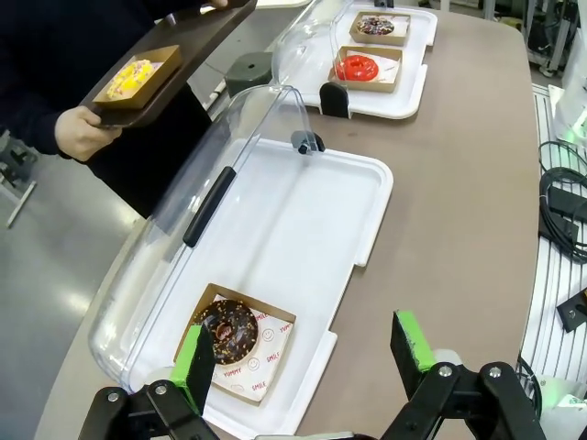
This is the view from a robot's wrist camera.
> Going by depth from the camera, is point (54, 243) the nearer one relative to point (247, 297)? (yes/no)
no
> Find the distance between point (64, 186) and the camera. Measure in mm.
2161
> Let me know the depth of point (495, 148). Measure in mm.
511
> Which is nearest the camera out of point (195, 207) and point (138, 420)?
point (138, 420)
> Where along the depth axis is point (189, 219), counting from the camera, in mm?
338
